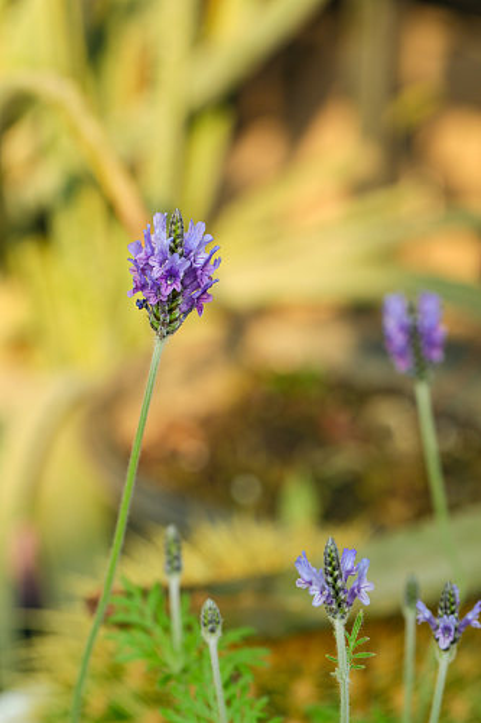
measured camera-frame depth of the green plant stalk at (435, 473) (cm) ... 51.5
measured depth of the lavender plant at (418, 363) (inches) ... 19.5
